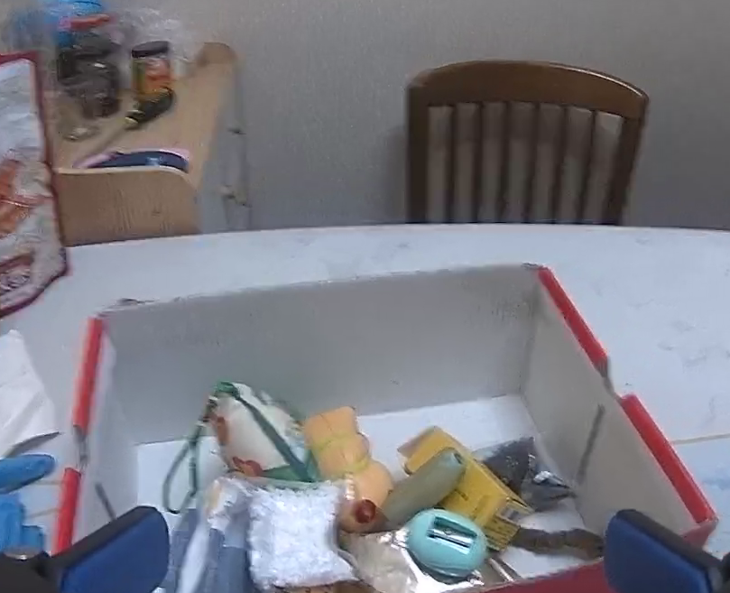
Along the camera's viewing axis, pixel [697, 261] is 630 mm out.
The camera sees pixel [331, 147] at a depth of 1274 mm.
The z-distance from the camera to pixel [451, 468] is 330 mm.
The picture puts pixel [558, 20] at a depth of 1167 mm.
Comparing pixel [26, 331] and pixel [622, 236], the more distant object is pixel [622, 236].
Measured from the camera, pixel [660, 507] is 289 mm away.
